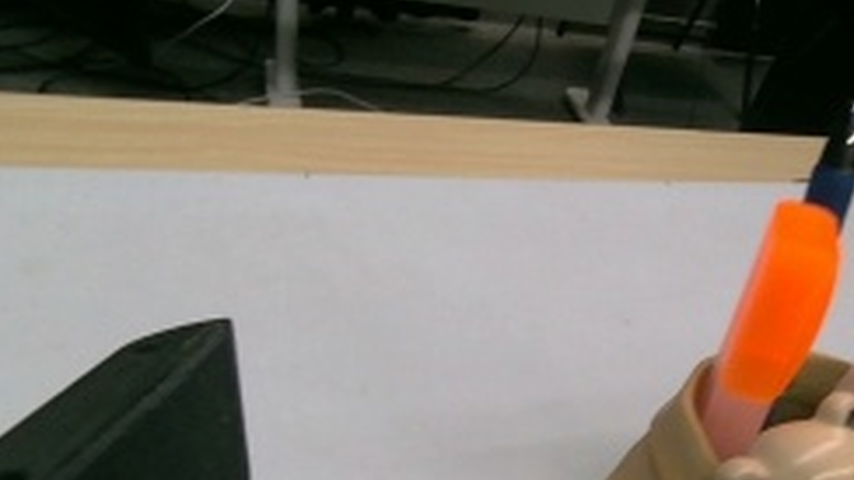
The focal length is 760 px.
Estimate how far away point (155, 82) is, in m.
1.55
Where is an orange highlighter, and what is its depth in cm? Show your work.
Location: (768, 324)
Endpoints: (735, 317), (810, 347)
Span in the image = sqrt((810 - 735)^2 + (347 - 317)^2) = 81 px
Actual span: about 1.7 cm
Depth = focal length * actual span / span in the image = 760 * 1.7 / 81 = 16.0 cm
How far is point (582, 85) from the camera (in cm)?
200.6
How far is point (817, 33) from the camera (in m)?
1.34
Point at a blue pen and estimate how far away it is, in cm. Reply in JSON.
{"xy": [838, 173], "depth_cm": 17.7}
